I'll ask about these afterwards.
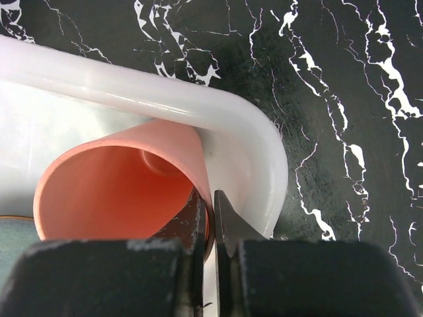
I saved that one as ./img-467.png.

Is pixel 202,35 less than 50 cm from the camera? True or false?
True.
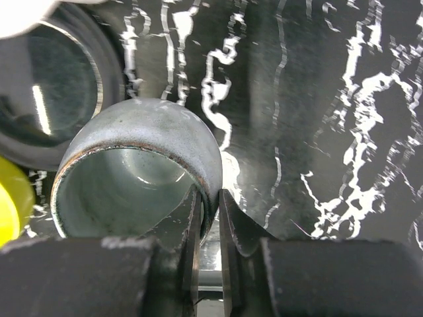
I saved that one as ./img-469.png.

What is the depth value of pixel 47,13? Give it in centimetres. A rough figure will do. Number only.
21
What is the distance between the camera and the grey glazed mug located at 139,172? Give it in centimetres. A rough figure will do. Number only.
20
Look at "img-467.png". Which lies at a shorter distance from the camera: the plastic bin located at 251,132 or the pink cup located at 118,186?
plastic bin
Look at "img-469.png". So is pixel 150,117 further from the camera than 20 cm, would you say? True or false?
False.
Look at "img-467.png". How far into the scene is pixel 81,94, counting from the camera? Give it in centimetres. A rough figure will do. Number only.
12
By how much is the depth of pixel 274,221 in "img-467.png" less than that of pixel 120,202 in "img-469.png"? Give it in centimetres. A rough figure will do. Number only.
5
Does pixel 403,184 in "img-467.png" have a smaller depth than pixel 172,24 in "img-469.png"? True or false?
False.
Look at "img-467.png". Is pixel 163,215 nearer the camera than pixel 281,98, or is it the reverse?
pixel 163,215
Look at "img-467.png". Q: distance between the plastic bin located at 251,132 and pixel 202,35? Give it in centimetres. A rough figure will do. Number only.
15
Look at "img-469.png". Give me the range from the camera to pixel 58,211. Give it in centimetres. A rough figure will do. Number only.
13
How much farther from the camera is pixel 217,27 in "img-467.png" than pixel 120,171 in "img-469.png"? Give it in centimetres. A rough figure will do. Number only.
4
